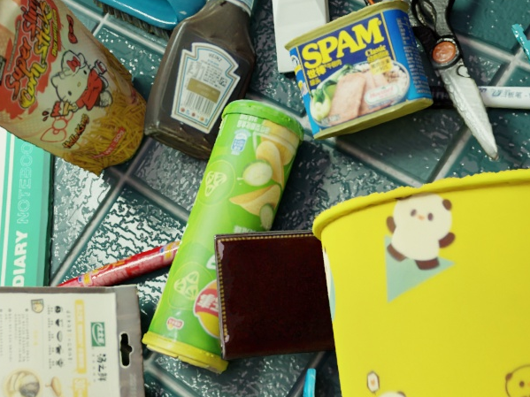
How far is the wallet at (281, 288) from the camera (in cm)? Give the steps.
Edge pixels: (272, 232), (272, 355)
True span across the view ≈ 9.5 cm
Span in pixels = 355 − 232 = 123 px
Focal length ≈ 810 px
Distance = focal length × true span / span in pixels = 810 × 9.5 / 123 = 62.6 cm
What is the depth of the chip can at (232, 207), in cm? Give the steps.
Edge pixels: (270, 105), (181, 360)
True span across the view ≈ 22.2 cm
Span in pixels = √((270 − 181)² + (360 − 105)²) = 270 px
Distance = focal length × true span / span in pixels = 810 × 22.2 / 270 = 66.6 cm
